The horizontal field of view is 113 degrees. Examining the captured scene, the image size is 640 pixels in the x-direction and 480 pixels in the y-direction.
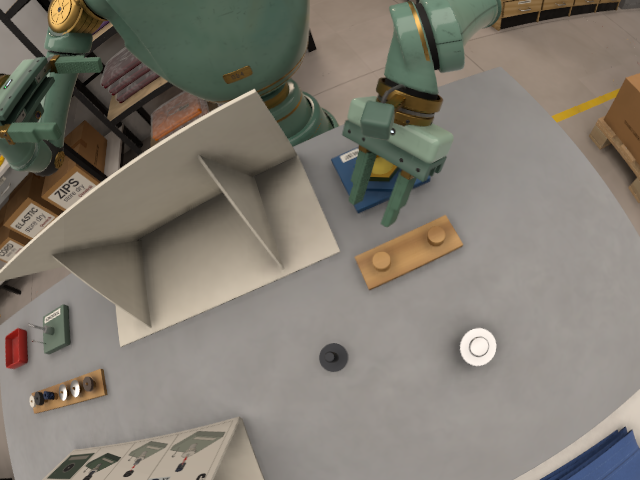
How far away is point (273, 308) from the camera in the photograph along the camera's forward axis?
0.444 meters

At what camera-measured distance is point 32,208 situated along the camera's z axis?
1.476m

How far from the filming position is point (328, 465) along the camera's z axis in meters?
0.343

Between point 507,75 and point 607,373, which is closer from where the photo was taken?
point 607,373

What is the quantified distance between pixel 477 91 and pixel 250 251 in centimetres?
48.5

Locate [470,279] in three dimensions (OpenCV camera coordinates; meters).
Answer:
(0.196, 0.051, 0.391)

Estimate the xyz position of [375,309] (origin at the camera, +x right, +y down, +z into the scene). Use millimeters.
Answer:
(71, 89, 409)

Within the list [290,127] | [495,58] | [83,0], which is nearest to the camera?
[83,0]

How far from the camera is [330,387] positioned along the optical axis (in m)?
0.384

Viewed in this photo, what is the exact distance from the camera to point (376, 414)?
0.357m

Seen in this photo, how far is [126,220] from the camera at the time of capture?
39.5 cm

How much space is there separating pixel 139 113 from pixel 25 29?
1008 mm

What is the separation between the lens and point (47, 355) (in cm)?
52.6

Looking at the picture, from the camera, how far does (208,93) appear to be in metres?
0.615

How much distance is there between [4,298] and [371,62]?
3684 mm

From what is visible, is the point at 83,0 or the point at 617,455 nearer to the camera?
the point at 617,455

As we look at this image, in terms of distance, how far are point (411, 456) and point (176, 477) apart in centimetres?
28.0

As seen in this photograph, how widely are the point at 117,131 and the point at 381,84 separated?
1731mm

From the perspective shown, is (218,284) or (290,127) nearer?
(218,284)

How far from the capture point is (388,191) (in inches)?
17.89

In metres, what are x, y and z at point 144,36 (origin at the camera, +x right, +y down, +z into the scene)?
(-0.325, -0.377, 0.460)

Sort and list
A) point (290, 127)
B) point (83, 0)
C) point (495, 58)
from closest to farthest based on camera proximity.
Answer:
point (83, 0) < point (290, 127) < point (495, 58)

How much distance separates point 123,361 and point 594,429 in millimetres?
766
